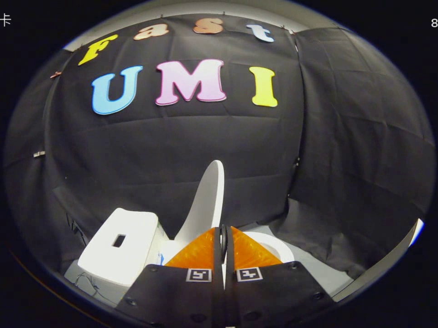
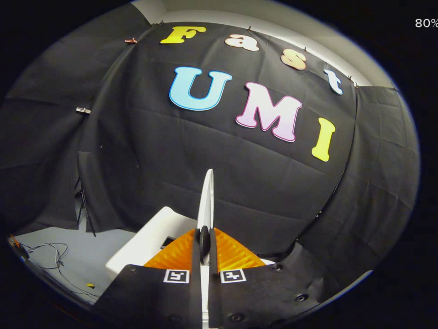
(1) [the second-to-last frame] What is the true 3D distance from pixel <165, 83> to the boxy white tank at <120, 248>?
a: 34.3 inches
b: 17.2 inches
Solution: a
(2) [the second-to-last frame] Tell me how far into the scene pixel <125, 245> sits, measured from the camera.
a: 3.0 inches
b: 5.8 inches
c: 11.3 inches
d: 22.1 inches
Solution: c
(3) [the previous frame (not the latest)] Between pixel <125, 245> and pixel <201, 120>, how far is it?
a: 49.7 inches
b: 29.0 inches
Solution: b
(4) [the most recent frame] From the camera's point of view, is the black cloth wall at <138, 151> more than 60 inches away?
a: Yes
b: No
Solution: b
